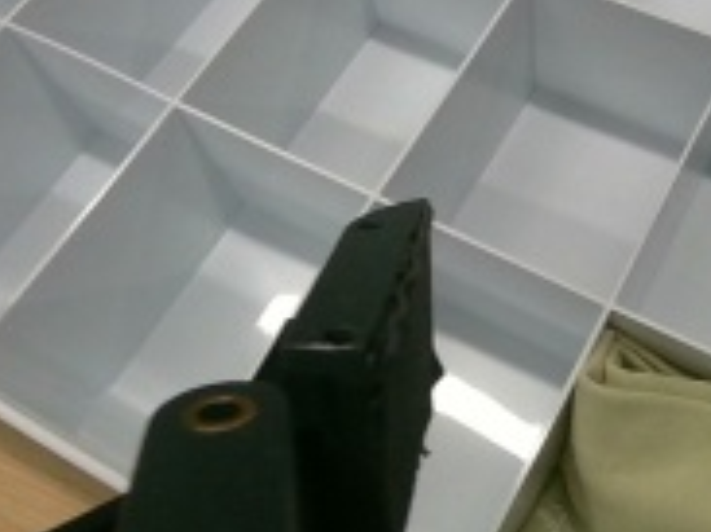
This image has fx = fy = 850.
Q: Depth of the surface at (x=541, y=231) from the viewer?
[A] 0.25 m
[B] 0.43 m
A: A
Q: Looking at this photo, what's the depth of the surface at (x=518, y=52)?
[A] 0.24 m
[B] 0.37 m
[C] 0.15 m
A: A
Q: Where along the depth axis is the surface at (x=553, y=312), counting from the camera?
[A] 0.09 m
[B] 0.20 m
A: B
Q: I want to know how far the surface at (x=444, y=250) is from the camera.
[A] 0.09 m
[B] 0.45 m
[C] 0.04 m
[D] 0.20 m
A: D
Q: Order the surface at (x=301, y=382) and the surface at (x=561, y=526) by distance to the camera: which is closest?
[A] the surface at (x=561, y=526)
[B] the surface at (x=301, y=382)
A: B
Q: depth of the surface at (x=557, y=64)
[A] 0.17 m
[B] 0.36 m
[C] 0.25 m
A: C
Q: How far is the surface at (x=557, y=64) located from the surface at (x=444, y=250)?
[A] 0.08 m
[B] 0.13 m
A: A
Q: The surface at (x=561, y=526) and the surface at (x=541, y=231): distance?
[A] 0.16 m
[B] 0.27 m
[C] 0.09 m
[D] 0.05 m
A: C
